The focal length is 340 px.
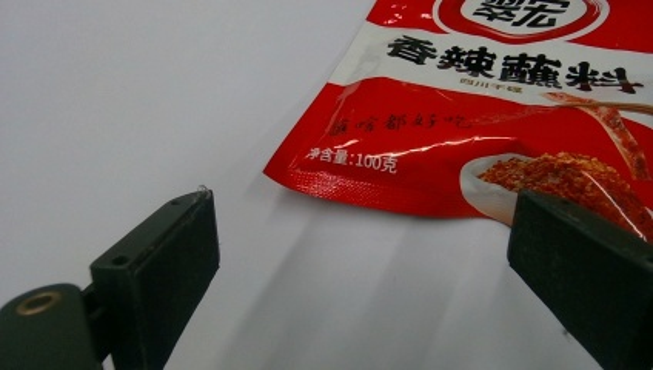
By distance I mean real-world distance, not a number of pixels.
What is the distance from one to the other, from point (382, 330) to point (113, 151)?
0.513 feet

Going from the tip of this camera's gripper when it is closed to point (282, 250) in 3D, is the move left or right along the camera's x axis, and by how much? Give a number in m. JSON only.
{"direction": "left", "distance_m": 0.027}

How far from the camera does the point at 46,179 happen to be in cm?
16.7

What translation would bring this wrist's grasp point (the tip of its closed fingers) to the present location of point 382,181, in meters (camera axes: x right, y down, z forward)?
(0.012, -0.009, 0.015)

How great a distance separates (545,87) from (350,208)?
0.101 meters

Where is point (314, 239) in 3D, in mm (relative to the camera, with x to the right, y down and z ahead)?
(-5, 22, 134)

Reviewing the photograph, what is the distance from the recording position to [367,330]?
115mm

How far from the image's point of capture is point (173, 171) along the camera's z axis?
160mm

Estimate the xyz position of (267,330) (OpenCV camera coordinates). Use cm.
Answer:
(-2.1, 5.2, 11.8)

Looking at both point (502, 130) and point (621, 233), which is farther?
point (502, 130)

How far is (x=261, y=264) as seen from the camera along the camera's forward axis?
0.131 metres

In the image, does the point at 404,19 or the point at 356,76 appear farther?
the point at 404,19

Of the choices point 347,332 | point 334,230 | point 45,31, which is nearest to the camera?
point 347,332

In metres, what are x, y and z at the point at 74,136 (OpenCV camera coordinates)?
(-0.137, -0.026, 0.180)

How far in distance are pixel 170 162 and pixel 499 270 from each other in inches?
5.97

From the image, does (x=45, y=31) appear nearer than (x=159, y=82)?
No

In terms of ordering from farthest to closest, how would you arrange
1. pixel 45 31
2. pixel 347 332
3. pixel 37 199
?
pixel 45 31 > pixel 37 199 > pixel 347 332

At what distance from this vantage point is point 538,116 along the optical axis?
125mm

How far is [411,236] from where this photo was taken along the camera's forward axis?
0.130m

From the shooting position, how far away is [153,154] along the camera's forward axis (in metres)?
0.167

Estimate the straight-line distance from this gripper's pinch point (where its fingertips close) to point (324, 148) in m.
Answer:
0.034

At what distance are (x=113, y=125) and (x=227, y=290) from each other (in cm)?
12.0

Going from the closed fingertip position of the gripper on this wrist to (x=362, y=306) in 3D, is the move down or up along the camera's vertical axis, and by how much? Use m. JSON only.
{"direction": "down", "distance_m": 0.036}

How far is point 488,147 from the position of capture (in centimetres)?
11.6

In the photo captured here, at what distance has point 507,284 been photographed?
0.117 metres

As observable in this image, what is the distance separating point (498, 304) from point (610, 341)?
5.0cm

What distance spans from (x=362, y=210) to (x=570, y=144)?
0.077 meters
